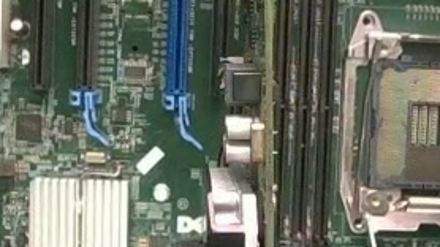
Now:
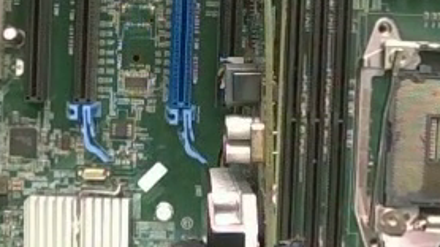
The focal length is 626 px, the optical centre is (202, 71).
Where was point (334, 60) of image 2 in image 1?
[321, 51]
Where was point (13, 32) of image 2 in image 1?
[19, 24]
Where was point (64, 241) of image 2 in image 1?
[67, 220]
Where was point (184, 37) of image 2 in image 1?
[180, 28]
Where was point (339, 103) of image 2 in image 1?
[325, 91]
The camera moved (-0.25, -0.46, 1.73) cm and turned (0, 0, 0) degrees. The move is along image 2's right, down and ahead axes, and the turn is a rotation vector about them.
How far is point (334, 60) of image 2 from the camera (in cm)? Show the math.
In image 1: (321, 51)
Lens distortion: small
Corrected for the turn = (321, 51) rotated by (0, 0, 0) degrees = (321, 51)
Disparity in x = 321 − 334 = -13 px
Pixels from centre = 321 − 202 = 119 px
Depth = (focal length × move right − pixels from centre × move ahead) / disparity = (626 × (-0.25) − 119 × 1.73) / (-13) = (-156.5 − 205.87) / (-13) = -362.37 / (-13) = 27.9 cm
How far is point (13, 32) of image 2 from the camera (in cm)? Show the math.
In image 1: (19, 24)
Lens distortion: small
Corrected for the turn = (19, 24) rotated by (0, 0, 0) degrees = (19, 24)
Disparity in y = 24 − 32 = -8 px, too small to triangulate
Depth ≈ 25.7 cm
